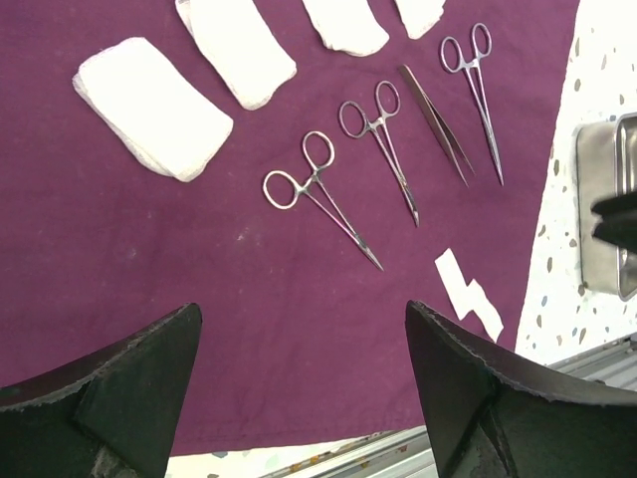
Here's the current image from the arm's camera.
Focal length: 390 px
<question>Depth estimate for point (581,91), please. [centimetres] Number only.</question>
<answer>48.6</answer>
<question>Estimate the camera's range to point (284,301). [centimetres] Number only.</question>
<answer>27.5</answer>
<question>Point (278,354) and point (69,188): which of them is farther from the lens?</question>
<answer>point (278,354)</answer>
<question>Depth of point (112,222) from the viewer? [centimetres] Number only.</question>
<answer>21.2</answer>
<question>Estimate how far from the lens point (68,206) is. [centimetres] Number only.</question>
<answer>20.0</answer>
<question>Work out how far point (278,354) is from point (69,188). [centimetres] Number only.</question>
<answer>16.5</answer>
